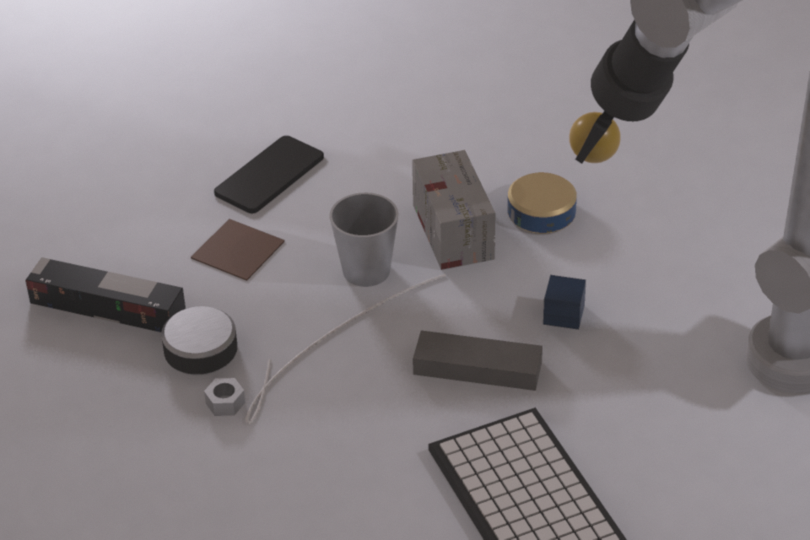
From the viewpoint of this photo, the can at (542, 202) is 229 centimetres away.
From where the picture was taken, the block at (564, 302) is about 215 centimetres away.
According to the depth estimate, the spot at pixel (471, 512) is 195 centimetres from the camera.
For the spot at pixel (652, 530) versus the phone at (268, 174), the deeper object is the phone at (268, 174).
